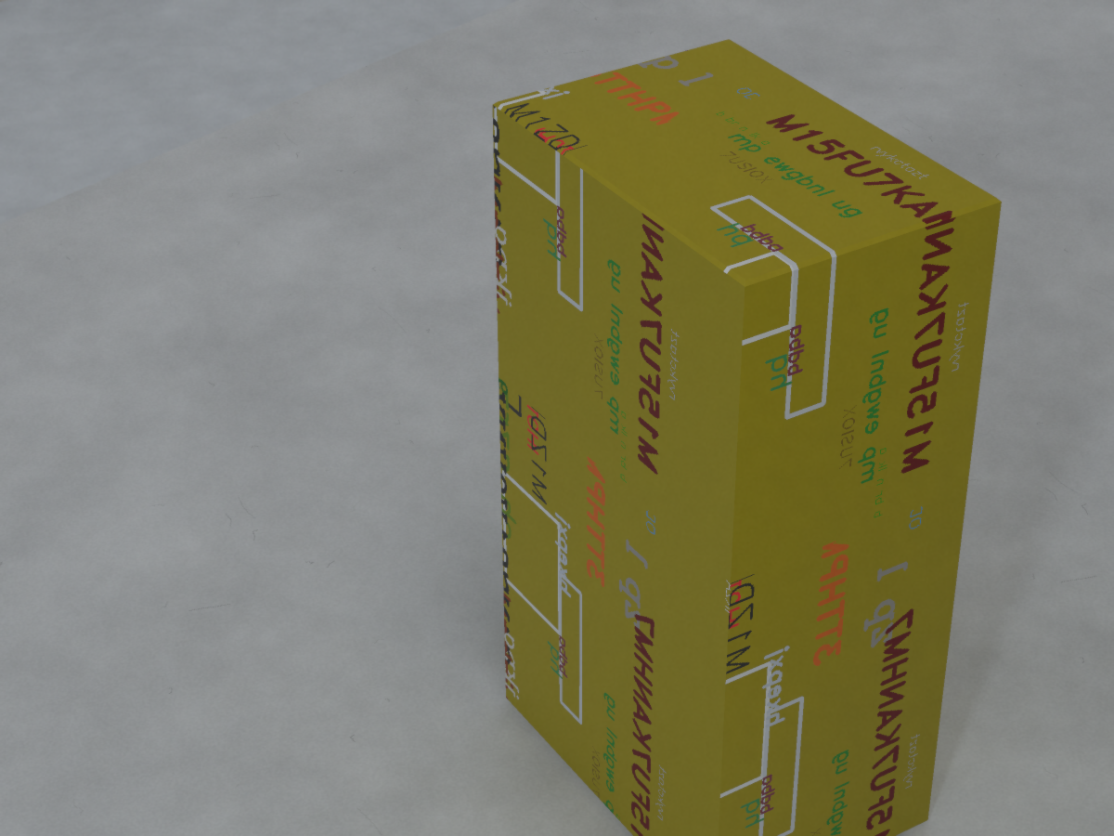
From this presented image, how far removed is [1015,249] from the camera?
755mm

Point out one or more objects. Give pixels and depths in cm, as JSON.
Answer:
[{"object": "box", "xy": [733, 443], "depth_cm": 42.7}]

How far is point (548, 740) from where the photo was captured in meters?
0.55

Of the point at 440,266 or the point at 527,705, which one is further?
the point at 440,266

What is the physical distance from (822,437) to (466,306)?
0.988ft

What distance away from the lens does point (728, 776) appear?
18.67 inches

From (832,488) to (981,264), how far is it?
53 millimetres

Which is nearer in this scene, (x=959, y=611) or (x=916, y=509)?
(x=916, y=509)

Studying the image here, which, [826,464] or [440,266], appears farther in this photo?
[440,266]

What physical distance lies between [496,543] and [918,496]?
0.591ft

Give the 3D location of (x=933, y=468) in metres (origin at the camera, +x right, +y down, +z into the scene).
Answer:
(0.078, 0.011, 0.462)

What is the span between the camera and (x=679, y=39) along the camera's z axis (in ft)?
2.96

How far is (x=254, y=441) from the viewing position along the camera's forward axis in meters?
0.66

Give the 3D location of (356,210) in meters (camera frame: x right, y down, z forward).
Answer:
(-0.071, -0.073, 0.781)

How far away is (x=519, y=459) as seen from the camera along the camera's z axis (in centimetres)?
51.2

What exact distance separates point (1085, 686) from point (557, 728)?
13.7 cm

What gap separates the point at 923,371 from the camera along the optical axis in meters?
0.45

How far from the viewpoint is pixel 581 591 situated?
1.657 ft
